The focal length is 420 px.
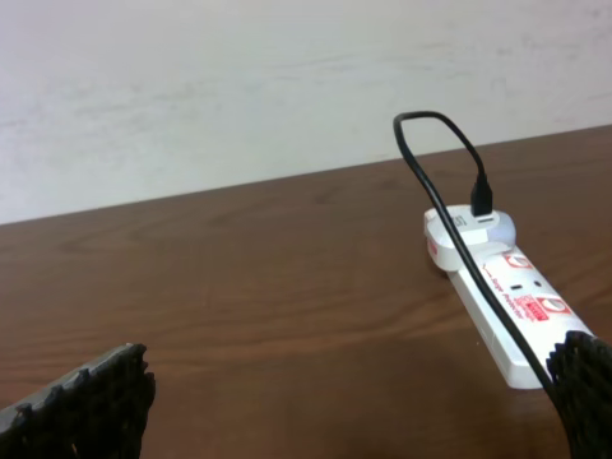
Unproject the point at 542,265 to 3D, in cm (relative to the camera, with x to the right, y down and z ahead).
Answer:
(21.2, 3.3, 35.3)

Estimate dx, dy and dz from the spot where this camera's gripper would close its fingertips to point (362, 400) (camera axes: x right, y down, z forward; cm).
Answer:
(3.1, 8.1, 18.2)

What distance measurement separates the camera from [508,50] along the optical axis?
0.540 meters

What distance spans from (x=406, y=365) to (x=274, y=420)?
98mm

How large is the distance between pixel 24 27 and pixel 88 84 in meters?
0.088

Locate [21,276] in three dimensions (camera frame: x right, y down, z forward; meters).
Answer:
(-0.335, 0.055, 0.513)

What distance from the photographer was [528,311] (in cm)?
27.5

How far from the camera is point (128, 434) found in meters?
0.088

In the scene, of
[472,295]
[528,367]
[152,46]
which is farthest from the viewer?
[152,46]

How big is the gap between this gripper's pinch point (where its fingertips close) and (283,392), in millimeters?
219

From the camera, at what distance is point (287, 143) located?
604 mm

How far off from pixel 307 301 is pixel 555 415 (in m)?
0.208

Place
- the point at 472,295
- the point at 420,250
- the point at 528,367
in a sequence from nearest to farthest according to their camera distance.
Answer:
1. the point at 528,367
2. the point at 472,295
3. the point at 420,250

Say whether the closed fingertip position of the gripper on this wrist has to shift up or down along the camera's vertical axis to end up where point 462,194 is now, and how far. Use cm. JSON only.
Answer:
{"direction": "up", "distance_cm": 7.7}

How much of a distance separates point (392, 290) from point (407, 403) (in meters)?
0.116

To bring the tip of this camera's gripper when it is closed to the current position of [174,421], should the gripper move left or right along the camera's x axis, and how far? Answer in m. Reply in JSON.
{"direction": "left", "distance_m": 0.099}

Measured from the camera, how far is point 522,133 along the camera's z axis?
600mm

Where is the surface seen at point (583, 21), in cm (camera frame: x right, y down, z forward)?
(37.3, -28.1, 52.1)

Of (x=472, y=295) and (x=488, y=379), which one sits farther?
(x=472, y=295)

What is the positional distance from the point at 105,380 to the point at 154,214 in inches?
21.26

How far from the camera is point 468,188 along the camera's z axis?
49.4 cm

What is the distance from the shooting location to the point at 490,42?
535mm

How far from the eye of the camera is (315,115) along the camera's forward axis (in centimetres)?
58.4

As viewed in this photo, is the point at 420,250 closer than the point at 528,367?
No

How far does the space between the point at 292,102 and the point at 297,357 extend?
374 millimetres

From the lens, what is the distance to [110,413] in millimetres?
82

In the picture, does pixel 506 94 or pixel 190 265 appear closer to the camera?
pixel 190 265
